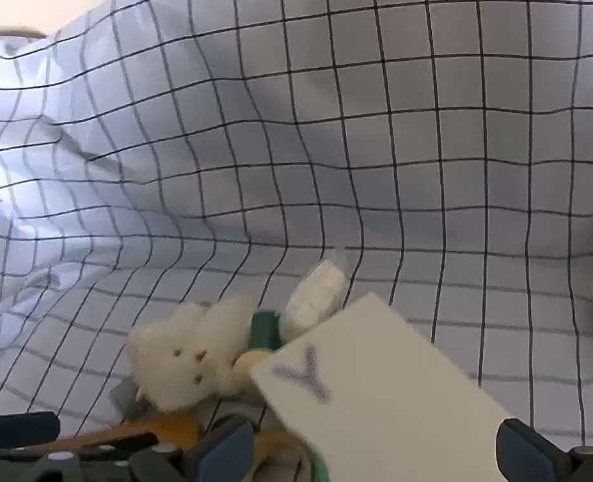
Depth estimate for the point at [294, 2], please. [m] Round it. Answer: 0.32 m
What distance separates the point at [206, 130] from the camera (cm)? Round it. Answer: 38 cm
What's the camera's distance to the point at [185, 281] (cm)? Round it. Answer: 42 cm
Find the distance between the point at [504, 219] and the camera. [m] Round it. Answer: 0.35 m
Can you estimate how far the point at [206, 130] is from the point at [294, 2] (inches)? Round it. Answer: 5 in
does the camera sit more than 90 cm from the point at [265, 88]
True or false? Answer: false
